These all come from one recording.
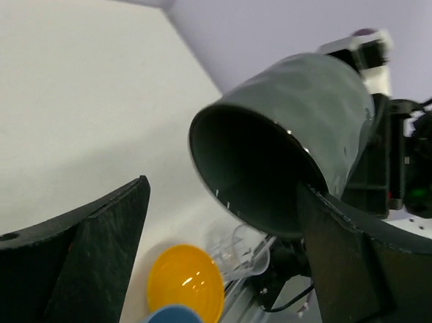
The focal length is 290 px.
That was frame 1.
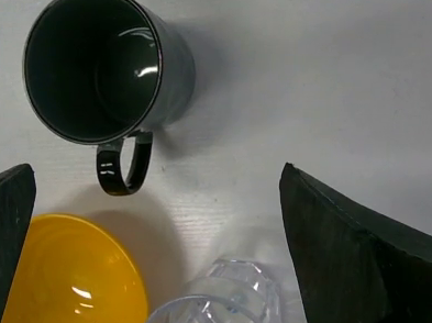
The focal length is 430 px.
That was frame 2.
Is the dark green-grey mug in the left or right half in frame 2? left
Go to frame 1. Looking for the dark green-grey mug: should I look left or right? right
